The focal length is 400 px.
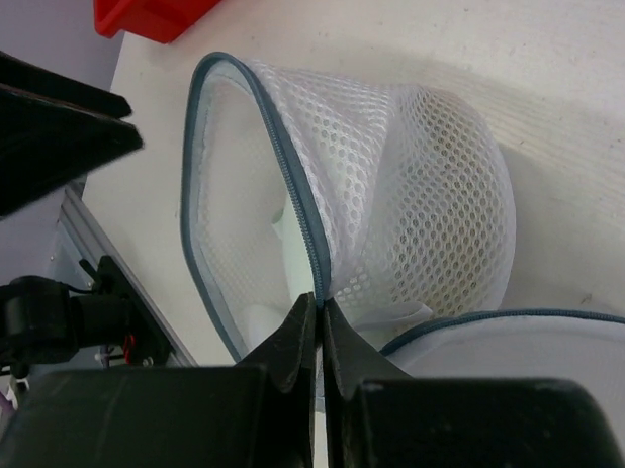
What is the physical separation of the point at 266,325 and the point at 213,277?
0.048 m

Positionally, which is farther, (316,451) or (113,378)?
(316,451)

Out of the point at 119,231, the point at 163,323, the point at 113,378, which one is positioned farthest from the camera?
the point at 119,231

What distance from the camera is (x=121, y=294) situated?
20.27 inches

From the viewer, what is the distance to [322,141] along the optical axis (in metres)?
0.137

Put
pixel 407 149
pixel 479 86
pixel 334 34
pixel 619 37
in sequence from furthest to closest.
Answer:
pixel 334 34 > pixel 479 86 > pixel 619 37 > pixel 407 149

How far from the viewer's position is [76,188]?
0.663m

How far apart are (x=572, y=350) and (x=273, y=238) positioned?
17.7 cm

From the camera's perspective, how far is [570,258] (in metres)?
0.212

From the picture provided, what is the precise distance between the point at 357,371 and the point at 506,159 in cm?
20.7

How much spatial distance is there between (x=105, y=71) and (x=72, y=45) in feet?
0.171

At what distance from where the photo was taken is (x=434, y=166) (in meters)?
0.171

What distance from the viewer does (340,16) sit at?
32.2 cm

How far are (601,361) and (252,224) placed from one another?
0.676 ft

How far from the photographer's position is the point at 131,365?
0.495 meters

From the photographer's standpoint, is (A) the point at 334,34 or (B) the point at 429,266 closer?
(B) the point at 429,266

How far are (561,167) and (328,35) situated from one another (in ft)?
0.691

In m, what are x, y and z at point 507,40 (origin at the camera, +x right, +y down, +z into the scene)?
(0.118, -0.117, 0.239)

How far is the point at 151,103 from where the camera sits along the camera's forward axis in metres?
0.510

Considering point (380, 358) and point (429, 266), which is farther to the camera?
point (429, 266)

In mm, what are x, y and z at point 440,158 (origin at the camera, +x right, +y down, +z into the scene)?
(56, -33, 173)

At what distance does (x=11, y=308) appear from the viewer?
40.1 cm

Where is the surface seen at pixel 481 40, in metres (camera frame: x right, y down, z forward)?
(0.107, -0.122, 0.248)
